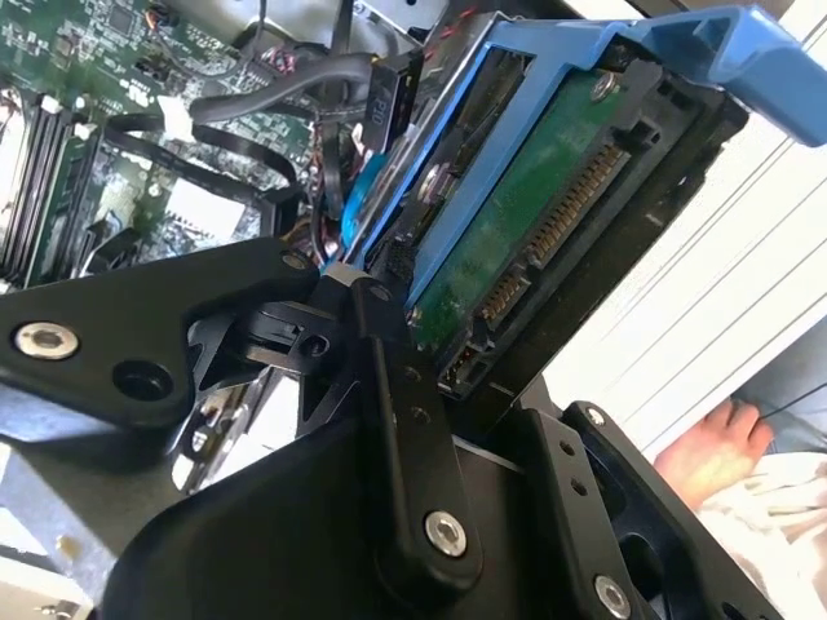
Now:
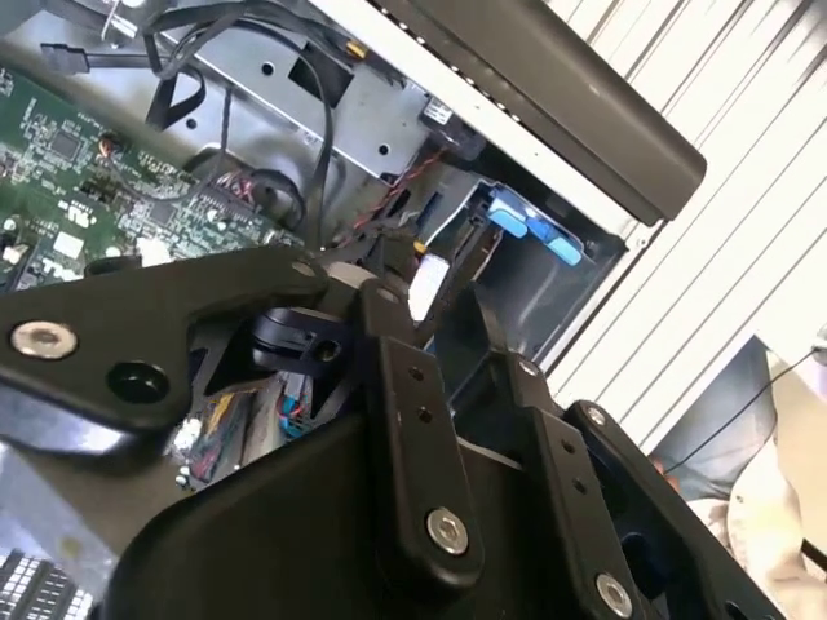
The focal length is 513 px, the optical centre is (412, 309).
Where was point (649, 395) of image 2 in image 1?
[743, 322]
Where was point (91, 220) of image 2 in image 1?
[149, 99]
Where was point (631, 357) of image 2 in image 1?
[724, 274]
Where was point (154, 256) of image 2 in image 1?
[177, 118]
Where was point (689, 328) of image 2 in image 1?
[804, 245]
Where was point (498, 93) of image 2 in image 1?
out of view
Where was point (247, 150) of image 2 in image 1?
[295, 23]
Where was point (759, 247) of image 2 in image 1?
out of view
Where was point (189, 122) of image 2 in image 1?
out of view
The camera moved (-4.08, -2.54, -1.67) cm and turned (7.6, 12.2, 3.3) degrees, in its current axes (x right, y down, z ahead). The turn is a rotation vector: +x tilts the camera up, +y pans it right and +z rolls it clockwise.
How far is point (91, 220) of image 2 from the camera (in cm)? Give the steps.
In image 1: (149, 99)
Lens distortion: small
Without the rotation = (149, 99) rotated by (-7.6, -12.2, -3.3) degrees = (-3, 170)
Disparity in x = -3 − 91 = -94 px
Pixels from centre = -3 − 412 = -415 px
Depth = (focal length × move right − pixels from centre × move ahead) ÷ disparity = (513 × (-4.08) − (-415) × (-1.67)) ÷ (-94) = (-2093.04 − 693.05) ÷ (-94) = -2786.09 ÷ (-94) = 29.6 cm
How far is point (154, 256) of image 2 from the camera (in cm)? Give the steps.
In image 1: (177, 118)
Lens distortion: small
Without the rotation = (177, 118) rotated by (-7.6, -12.2, -3.3) degrees = (31, 191)
Disparity in x = 31 − 154 = -123 px
Pixels from centre = 31 − 412 = -381 px
Depth = (focal length × move right − pixels from centre × move ahead) ÷ disparity = (513 × (-4.08) − (-381) × (-1.67)) ÷ (-123) = (-2093.04 − 636.27) ÷ (-123) = -2729.31 ÷ (-123) = 22.2 cm
